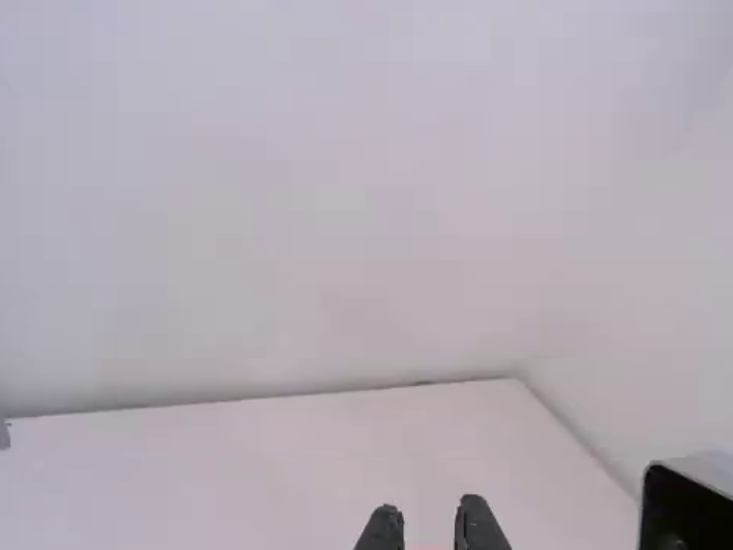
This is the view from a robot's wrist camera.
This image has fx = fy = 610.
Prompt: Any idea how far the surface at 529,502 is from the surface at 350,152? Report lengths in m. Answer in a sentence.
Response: The surface at 350,152 lies at a distance from the surface at 529,502 of about 0.498 m.

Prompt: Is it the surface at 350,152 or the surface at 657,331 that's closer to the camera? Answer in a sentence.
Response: Between the surface at 350,152 and the surface at 657,331, the one that comes first in depth is the surface at 350,152.

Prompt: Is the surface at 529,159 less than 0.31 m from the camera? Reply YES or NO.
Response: NO

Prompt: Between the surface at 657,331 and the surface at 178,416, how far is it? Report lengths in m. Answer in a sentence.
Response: A straight line from the surface at 178,416 to the surface at 657,331 would be 0.690 m long.

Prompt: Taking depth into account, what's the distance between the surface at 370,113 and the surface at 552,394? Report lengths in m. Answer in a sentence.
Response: distance from the surface at 370,113 to the surface at 552,394 is roughly 0.651 m

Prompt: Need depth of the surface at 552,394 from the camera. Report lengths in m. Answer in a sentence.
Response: Along the camera's viewing axis, the surface at 552,394 is 1.002 m out.

